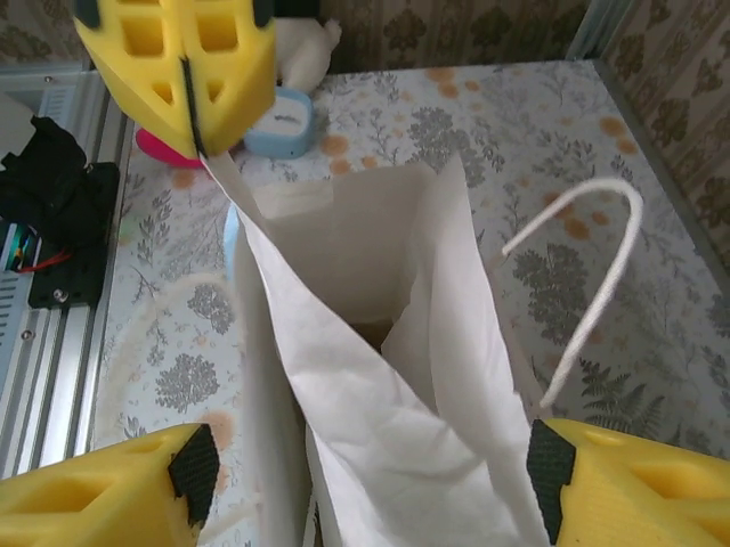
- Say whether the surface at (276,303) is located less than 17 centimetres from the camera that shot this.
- yes
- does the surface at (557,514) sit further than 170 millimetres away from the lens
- no
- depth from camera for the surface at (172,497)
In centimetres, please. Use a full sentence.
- In this image, the depth of the surface at (172,497) is roughly 7.3 centimetres.
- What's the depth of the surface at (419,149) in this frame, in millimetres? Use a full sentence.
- From where the picture was taken, the surface at (419,149) is about 610 millimetres away.
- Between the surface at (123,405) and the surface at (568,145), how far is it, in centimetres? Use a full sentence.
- The distance separating the surface at (568,145) and the surface at (123,405) is roughly 63.8 centimetres.
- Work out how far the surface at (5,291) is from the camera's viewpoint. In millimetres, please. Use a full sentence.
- The depth of the surface at (5,291) is 489 millimetres.
